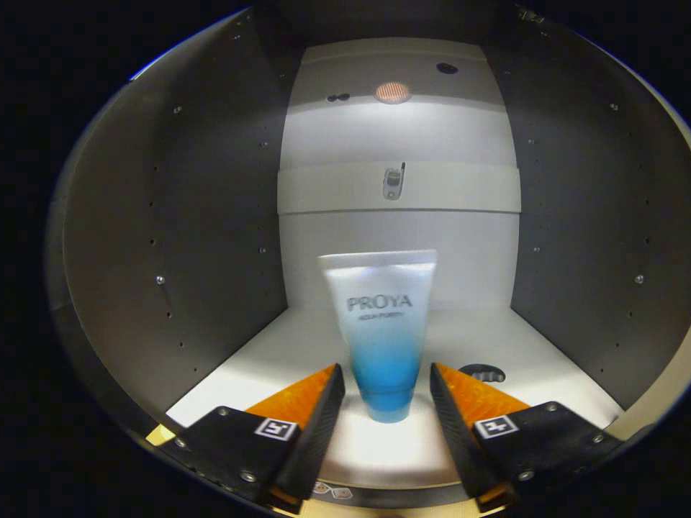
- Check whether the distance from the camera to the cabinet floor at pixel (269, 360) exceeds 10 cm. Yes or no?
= yes
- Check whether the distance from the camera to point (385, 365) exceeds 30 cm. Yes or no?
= no
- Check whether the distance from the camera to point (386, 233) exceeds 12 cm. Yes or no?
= yes
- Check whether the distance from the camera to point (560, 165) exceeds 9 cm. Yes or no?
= yes
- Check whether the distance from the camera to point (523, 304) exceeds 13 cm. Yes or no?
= yes
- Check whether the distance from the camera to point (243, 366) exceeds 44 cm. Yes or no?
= no
